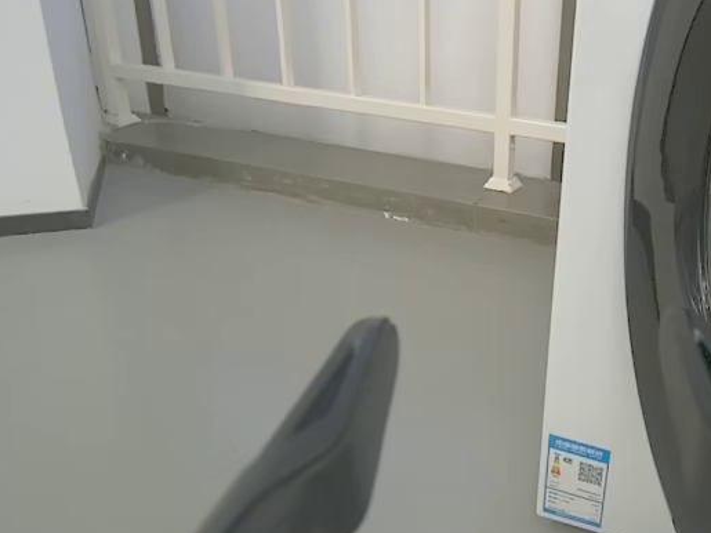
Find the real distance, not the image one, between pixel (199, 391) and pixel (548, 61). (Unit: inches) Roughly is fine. 32 inches
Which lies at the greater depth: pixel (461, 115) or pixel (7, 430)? Pixel (461, 115)
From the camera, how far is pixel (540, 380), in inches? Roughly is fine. 36 inches
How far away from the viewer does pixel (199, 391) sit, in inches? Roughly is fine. 38 inches
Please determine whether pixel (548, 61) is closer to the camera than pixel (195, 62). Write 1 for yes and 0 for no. 1
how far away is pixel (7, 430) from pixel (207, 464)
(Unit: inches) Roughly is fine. 10 inches
